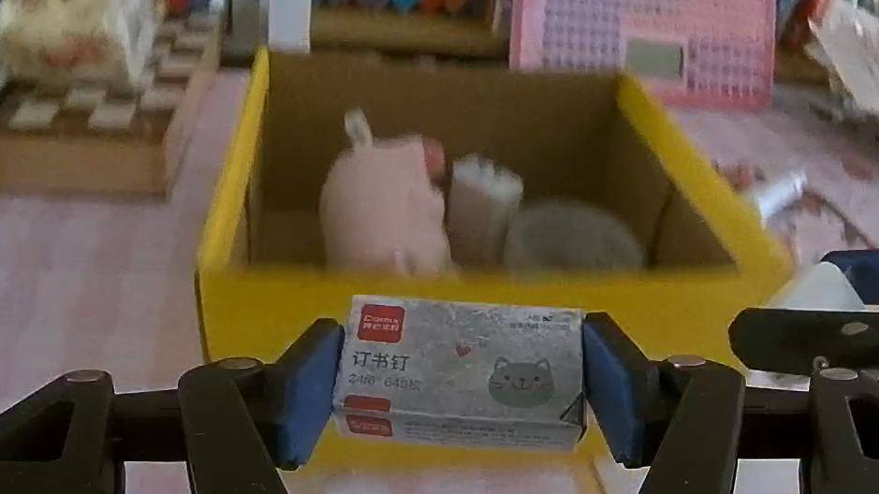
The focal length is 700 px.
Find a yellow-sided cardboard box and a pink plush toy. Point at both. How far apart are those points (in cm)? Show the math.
Yellow-sided cardboard box: pixel (596, 138), depth ≈ 46.4 cm
Pink plush toy: pixel (378, 202), depth ≈ 37.4 cm
Difference across the image ≈ 13.9 cm
Depth difference = 46.4 - 37.4 = 9.0 cm
Straight-line distance = sqrt(difference across the image^2 + depth difference^2) = sqrt(13.9^2 + 9.0^2) = 16.6 cm
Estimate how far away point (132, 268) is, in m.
0.388
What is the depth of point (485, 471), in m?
0.304
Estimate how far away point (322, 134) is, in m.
0.432
